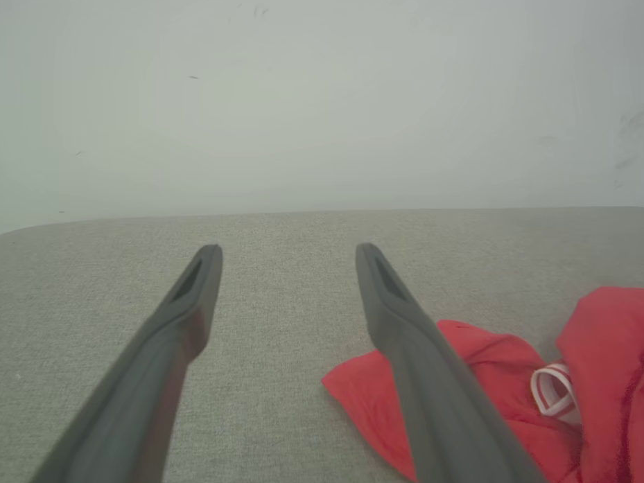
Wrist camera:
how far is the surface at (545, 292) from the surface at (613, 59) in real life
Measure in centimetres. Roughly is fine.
55 centimetres
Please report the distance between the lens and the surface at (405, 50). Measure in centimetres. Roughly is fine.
54 centimetres
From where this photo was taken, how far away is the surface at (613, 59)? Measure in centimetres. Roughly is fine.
60 centimetres
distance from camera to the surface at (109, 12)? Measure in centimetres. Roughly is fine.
44 centimetres
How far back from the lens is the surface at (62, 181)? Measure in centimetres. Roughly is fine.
56 centimetres
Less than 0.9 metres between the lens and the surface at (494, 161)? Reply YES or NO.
YES
